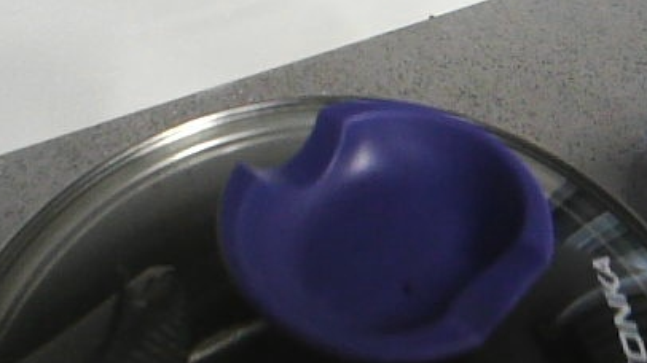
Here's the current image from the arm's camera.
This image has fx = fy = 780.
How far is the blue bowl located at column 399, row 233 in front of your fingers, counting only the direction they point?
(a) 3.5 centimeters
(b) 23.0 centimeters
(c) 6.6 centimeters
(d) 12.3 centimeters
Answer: (a)
